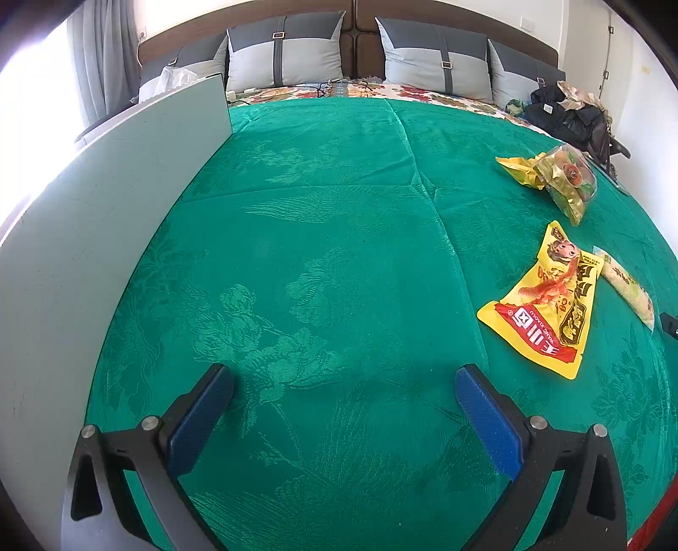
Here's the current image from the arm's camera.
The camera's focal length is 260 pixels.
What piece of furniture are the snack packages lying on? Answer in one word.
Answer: Bed
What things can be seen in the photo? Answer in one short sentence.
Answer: There are several food packages on a green cloth, grey pillows against a brown headboard, a grey curtain, a dark pile of items and two gripper fingers.
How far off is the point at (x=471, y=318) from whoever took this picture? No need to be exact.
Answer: 0.13m
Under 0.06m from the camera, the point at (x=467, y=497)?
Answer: No
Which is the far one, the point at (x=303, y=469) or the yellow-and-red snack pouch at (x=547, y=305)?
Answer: The yellow-and-red snack pouch at (x=547, y=305)
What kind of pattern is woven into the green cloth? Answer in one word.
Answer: Floral
